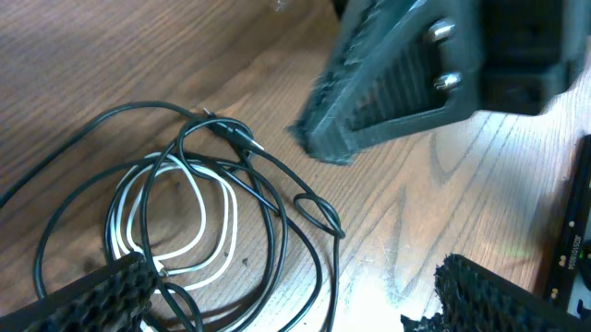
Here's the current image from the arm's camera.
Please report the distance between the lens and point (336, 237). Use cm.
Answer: About 27.4cm.
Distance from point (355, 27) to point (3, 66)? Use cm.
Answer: About 27.2cm.
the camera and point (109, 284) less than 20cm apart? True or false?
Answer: True.
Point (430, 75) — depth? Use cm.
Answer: About 11.6cm.
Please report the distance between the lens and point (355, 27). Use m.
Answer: About 0.119m.
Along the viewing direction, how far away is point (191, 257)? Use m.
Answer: About 0.235m.
